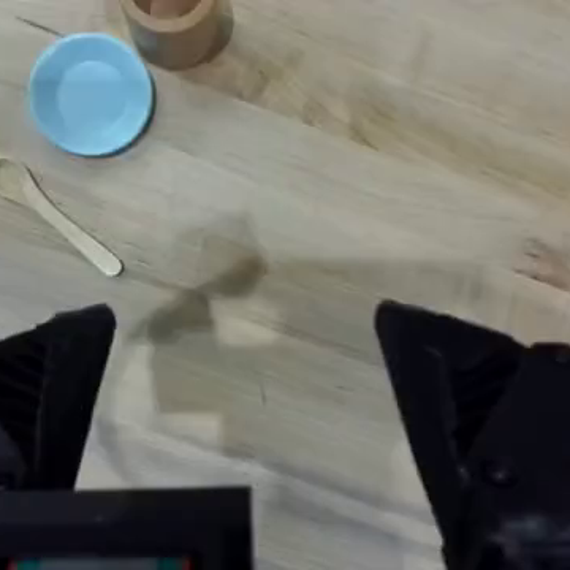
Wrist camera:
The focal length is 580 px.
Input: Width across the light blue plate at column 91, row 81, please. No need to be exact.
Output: 79 mm
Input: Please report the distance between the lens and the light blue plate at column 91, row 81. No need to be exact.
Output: 381 mm
